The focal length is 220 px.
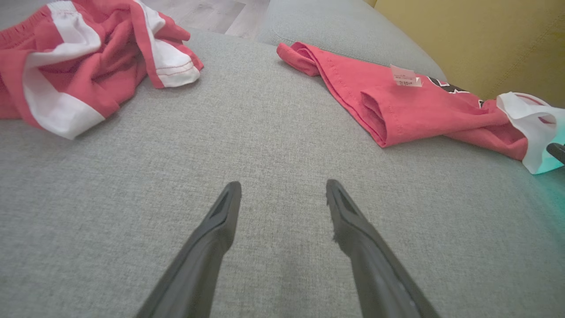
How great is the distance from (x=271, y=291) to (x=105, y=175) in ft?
0.427

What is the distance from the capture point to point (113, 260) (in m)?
0.114

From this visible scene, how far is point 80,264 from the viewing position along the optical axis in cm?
11.0

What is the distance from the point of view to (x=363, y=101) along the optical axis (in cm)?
23.5

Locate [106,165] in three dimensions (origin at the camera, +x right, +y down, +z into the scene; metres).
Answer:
(-0.120, -0.002, 0.144)

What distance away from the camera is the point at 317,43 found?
528mm

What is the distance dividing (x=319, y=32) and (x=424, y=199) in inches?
20.78

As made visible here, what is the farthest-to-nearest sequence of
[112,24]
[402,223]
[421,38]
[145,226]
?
[421,38] → [112,24] → [402,223] → [145,226]

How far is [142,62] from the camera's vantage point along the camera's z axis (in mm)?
213

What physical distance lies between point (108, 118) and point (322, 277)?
200 millimetres

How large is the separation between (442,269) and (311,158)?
122mm

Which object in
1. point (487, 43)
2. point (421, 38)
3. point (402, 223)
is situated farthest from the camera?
point (421, 38)

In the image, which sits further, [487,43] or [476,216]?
[487,43]

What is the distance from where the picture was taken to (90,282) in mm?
106

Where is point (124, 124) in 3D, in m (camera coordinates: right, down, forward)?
(-0.125, -0.035, 0.169)

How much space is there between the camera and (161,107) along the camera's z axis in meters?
0.188

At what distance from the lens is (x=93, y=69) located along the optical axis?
0.158 meters

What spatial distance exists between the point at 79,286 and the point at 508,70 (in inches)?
33.15

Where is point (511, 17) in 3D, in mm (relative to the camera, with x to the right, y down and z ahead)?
(576, -378, 496)

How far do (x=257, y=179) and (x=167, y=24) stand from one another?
0.196 meters

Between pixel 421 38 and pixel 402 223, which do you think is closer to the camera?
pixel 402 223

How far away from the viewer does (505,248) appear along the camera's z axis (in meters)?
0.166

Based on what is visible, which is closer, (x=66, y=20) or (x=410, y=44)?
(x=66, y=20)
